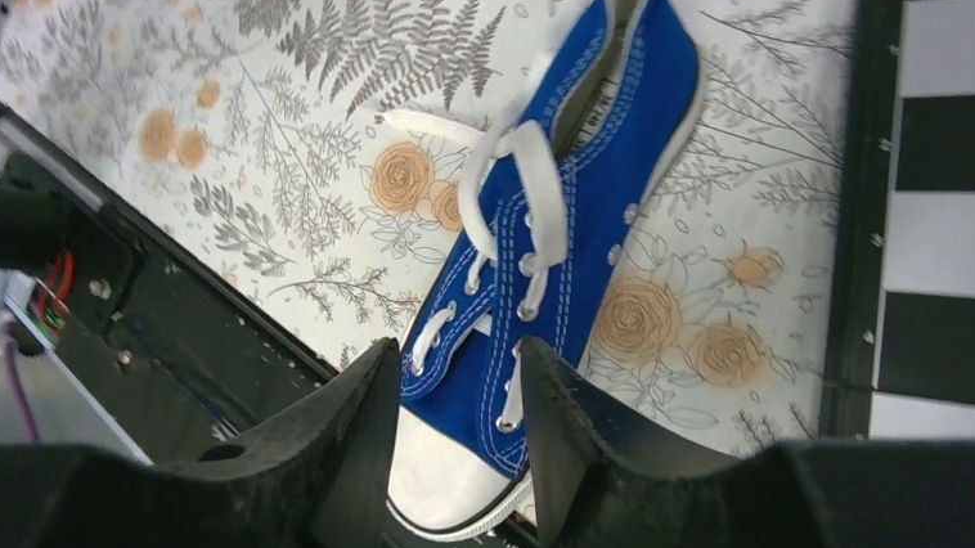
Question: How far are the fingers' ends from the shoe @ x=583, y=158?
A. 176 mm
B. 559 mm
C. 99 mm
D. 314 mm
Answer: C.

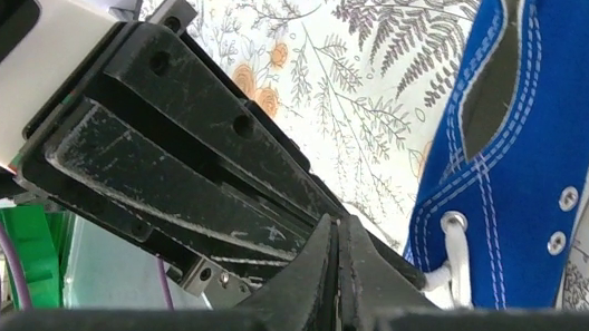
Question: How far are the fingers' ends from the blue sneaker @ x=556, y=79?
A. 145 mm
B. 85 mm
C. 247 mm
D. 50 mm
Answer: B.

